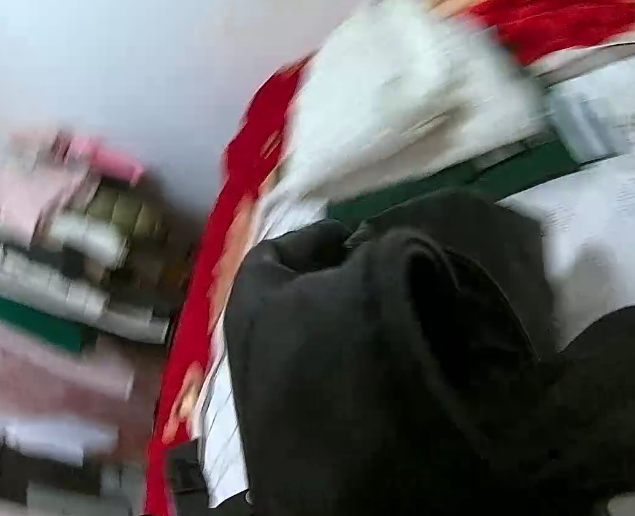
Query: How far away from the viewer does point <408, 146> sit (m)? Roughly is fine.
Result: around 0.41 metres
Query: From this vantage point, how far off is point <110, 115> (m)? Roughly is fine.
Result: around 1.29 metres
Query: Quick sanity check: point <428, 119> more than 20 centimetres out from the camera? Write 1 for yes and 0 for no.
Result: 1
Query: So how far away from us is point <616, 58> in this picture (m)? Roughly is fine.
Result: around 0.31 metres
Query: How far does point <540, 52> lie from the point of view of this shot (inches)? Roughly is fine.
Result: around 16 inches
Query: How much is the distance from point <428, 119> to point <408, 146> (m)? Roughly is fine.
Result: around 0.04 metres
